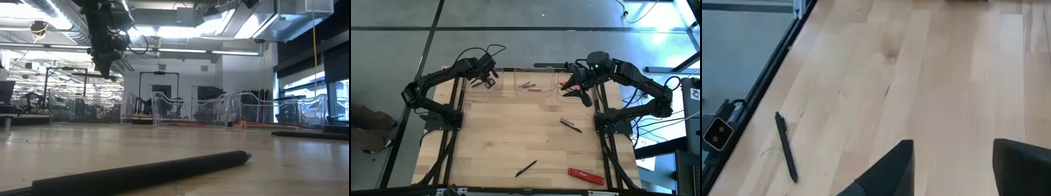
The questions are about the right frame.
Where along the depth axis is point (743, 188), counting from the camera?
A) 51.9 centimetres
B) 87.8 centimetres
A) 51.9 centimetres
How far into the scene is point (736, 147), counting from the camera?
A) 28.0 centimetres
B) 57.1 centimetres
B) 57.1 centimetres
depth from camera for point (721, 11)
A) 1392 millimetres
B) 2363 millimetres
B) 2363 millimetres
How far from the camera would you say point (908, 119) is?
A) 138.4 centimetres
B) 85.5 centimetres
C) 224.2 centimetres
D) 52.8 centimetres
D) 52.8 centimetres
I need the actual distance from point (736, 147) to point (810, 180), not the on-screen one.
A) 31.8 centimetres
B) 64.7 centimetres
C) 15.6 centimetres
C) 15.6 centimetres
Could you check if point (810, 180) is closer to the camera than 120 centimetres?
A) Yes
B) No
A) Yes
